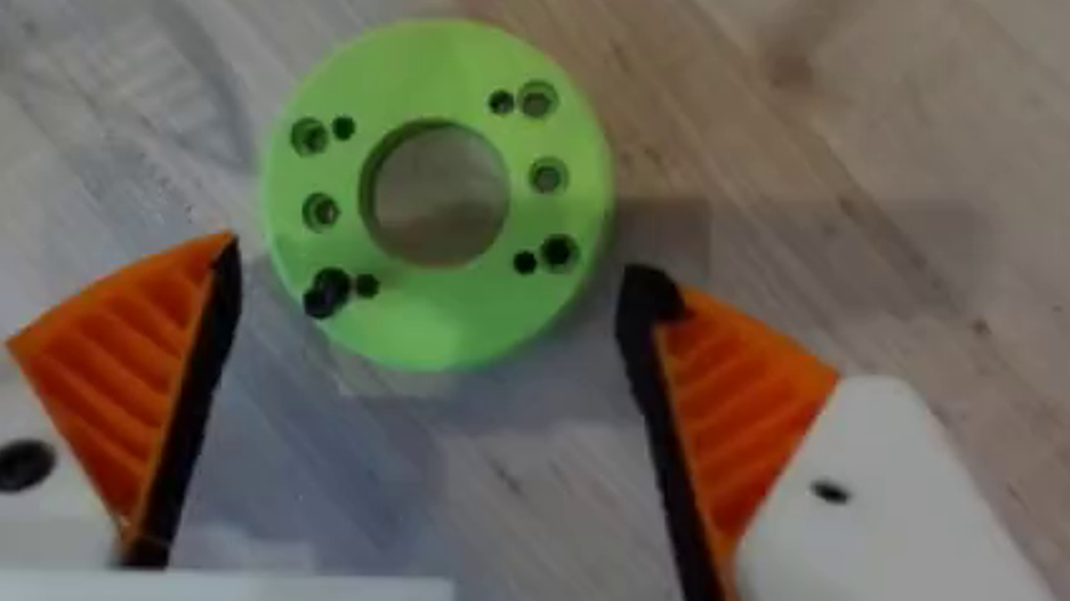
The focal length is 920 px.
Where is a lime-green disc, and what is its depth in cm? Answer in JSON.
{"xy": [421, 76], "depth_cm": 22.6}
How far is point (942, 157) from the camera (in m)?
0.23
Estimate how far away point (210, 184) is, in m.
0.25
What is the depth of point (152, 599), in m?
0.12
